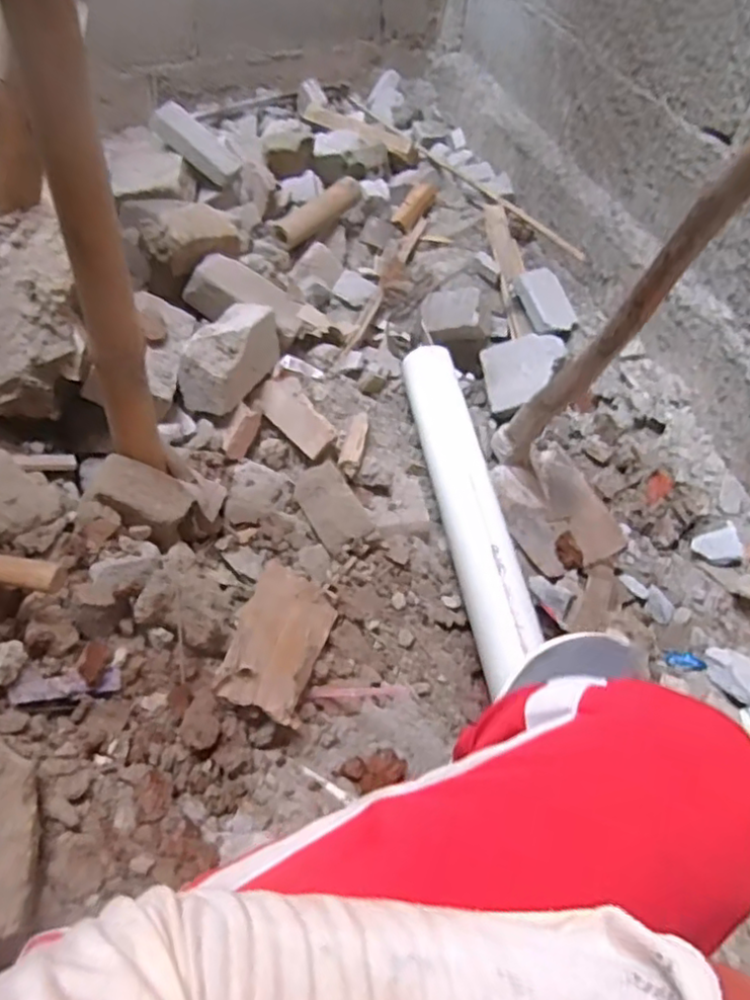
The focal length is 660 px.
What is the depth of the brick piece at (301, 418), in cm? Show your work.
Opposite edges: (265, 382), (329, 448)
True size ≈ 15.0 cm
Apparent size = √((329 - 265)² + (448 - 382)²) = 92 px
Distance from the camera = focal length · true size / apparent size = 660 · 15.0 / 92 = 107.6 cm
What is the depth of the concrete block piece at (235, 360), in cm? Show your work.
Opposite edges: (273, 312), (183, 403)
True size ≈ 20.4 cm
Apparent size = √((273 - 183)² + (403 - 312)²) = 128 px
Distance from the camera = focal length · true size / apparent size = 660 · 20.4 / 128 = 105.2 cm
